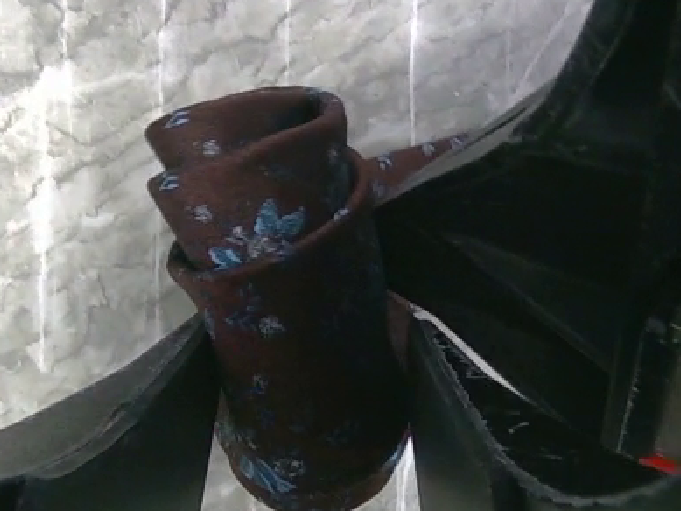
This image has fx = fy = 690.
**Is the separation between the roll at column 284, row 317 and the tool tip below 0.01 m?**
Nope

